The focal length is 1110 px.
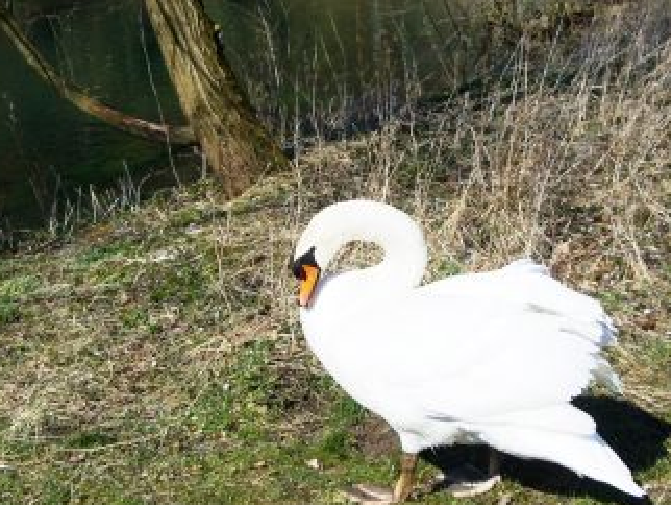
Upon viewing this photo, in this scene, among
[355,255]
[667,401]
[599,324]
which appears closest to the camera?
[599,324]

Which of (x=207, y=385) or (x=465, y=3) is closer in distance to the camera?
(x=207, y=385)

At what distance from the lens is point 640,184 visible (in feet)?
27.3

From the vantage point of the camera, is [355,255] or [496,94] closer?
[355,255]

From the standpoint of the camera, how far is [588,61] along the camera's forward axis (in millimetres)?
10021

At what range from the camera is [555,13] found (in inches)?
612

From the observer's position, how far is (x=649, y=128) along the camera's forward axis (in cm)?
859

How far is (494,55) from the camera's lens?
14.3m

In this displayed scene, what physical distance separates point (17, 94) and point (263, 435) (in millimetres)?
14334

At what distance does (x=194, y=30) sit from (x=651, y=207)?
4.13 meters

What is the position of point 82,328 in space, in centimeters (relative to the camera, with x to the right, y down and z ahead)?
(-160, 48, 701)

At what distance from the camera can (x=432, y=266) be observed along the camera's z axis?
287 inches

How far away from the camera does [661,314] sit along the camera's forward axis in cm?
672

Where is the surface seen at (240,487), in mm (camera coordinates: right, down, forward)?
(-440, 1086, 5135)

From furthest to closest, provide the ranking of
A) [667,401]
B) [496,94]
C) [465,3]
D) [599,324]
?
[465,3] > [496,94] > [667,401] > [599,324]

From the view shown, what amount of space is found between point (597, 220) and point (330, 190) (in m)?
2.02

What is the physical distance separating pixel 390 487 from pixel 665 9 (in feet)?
34.8

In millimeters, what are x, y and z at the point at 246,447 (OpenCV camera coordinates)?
(-440, 968, 5508)

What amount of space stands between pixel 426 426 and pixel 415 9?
16279mm

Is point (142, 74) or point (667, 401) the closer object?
point (667, 401)

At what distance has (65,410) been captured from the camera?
598 centimetres

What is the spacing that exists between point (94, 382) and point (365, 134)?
16.3 feet

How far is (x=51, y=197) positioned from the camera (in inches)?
544
